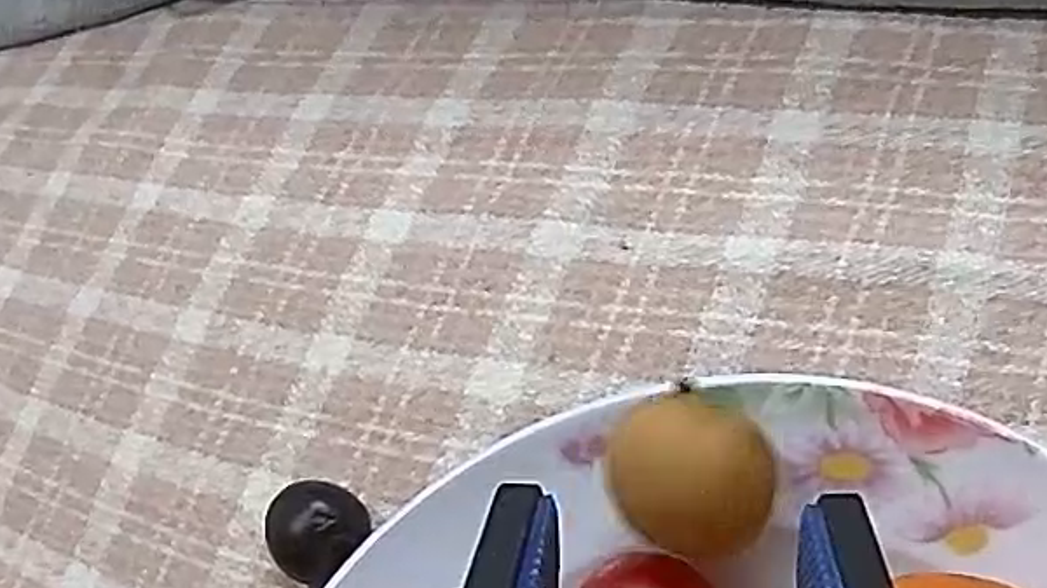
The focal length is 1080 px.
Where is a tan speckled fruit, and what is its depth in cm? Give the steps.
Location: (693, 468)
Opposite edges: (613, 436), (769, 514)
Size in pixels = sqrt((769 - 613)^2 + (514 - 436)^2) = 174 px
Real size ≈ 3.0 cm
Depth = focal length * real size / size in pixels = 1080 * 3.0 / 174 = 18.6 cm
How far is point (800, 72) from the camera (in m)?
0.27
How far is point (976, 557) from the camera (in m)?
0.17
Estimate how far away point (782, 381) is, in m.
0.19
